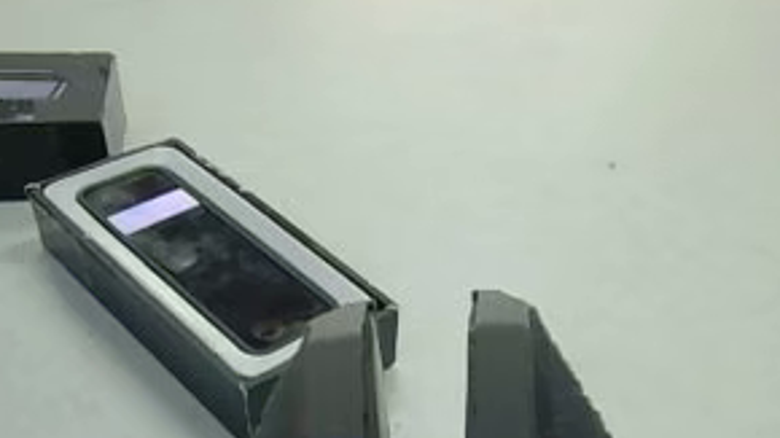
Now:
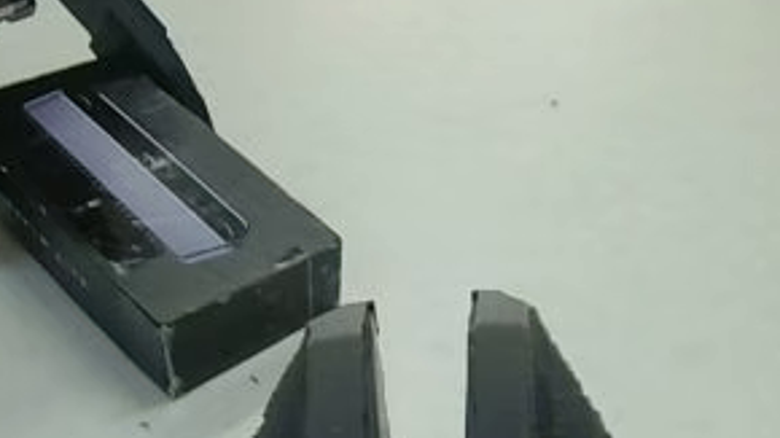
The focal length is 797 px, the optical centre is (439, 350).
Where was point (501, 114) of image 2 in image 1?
[552, 185]
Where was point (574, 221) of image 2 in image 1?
[633, 305]
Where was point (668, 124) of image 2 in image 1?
[724, 202]
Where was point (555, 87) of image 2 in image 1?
[606, 158]
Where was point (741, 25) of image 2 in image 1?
out of view
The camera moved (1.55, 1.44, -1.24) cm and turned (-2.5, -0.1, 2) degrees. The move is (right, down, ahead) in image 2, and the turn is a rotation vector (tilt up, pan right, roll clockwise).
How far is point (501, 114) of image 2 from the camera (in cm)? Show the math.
Same point in image 1: (552, 185)
Lens distortion: small
With the camera's turn undone = (552, 185) rotated by (2.5, 0.1, -2) degrees = (548, 144)
Parallax in x = 548 - 501 = 47 px
Pixels from centre = 548 - 439 = 109 px
Depth = (focal length × move right - pixels from centre × move ahead) / parallax = (797 × 1.55 - 109 × (-1.24)) / 47 = (1235.35 - (-135.16)) / 47 = 1370.51 / 47 = 29.2 cm
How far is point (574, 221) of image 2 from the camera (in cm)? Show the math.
Same point in image 1: (633, 305)
Lens distortion: small
With the camera's turn undone = (633, 305) rotated by (2.5, 0.1, -2) degrees = (633, 263)
Parallax in x = 633 - 574 = 59 px
Pixels from centre = 633 - 439 = 194 px
Depth = (focal length × move right - pixels from centre × move ahead) / parallax = (797 × 1.55 - 194 × (-1.24)) / 59 = (1235.35 - (-240.56)) / 59 = 1475.91 / 59 = 25.0 cm
